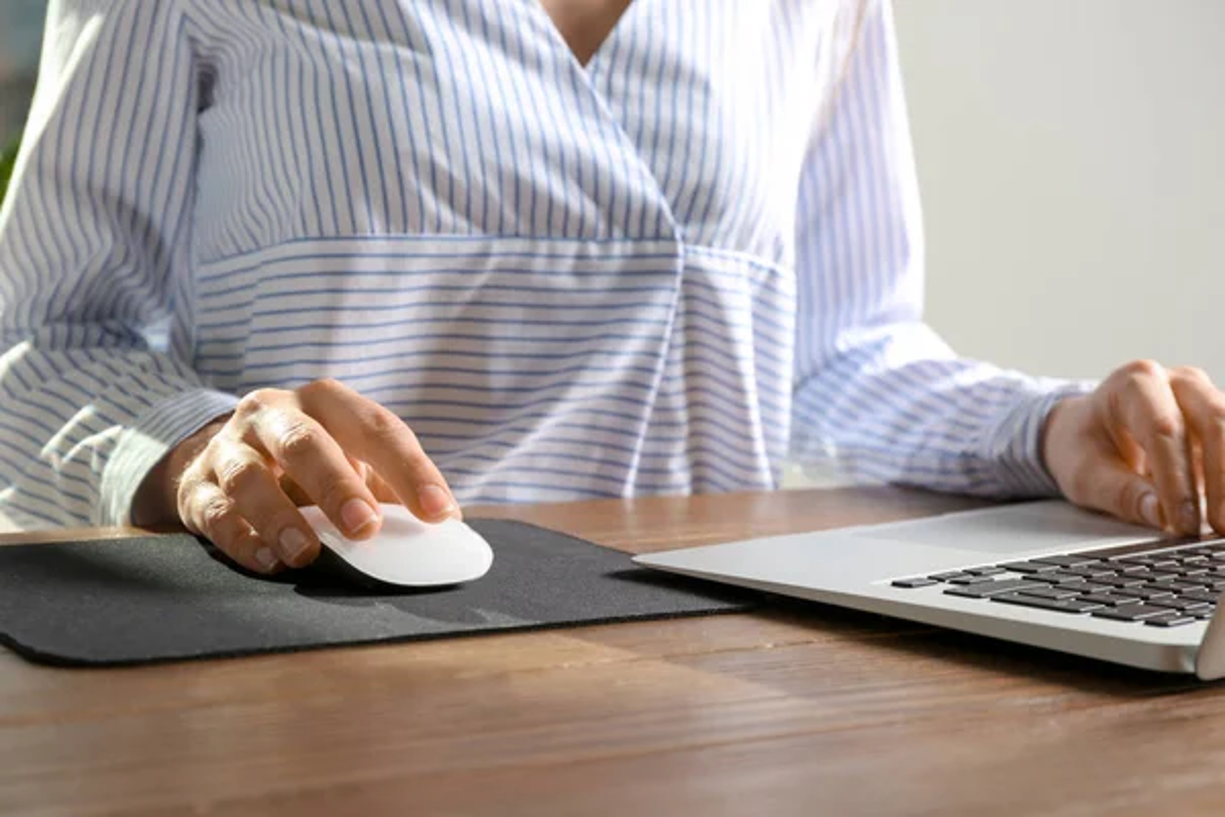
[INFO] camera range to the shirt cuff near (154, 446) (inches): 44.3
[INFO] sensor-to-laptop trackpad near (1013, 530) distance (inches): 42.6
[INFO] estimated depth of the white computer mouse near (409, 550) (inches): 36.1
